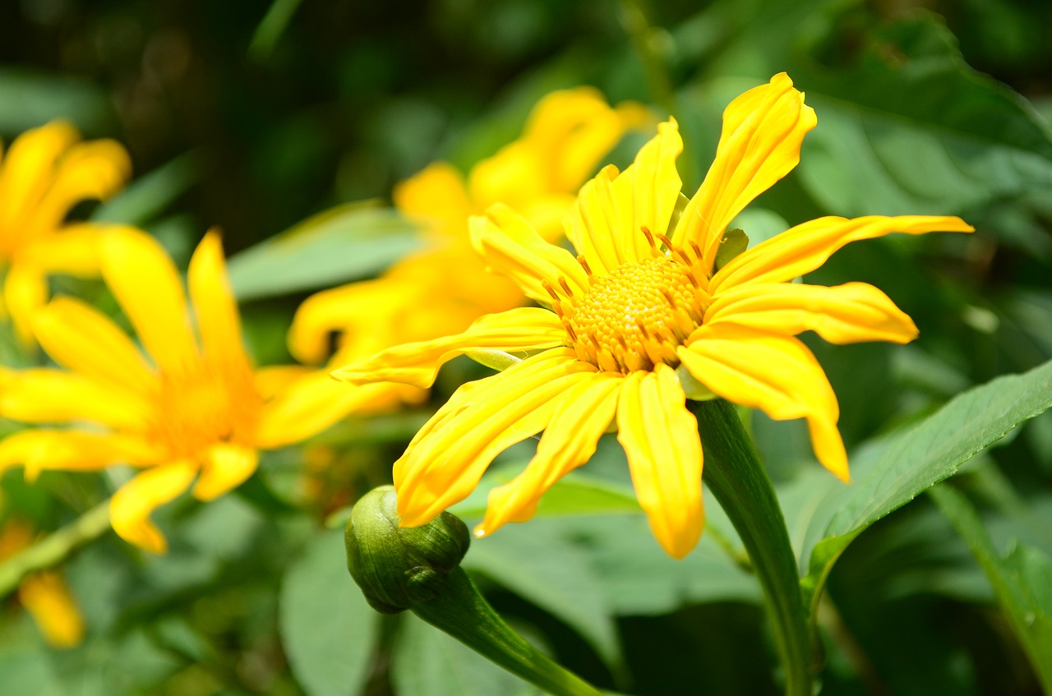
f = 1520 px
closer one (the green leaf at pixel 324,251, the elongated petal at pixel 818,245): the elongated petal
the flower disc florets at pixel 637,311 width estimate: 0.03 metres
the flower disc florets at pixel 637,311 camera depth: 0.27 metres
